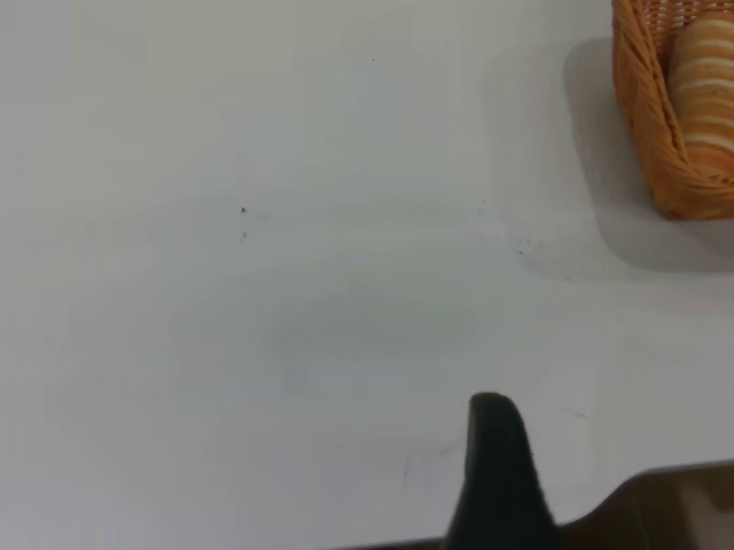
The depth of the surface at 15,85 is 21 inches.
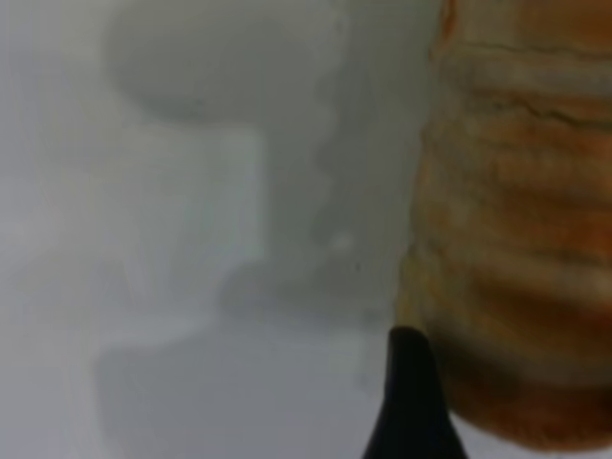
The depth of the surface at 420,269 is 5 inches.
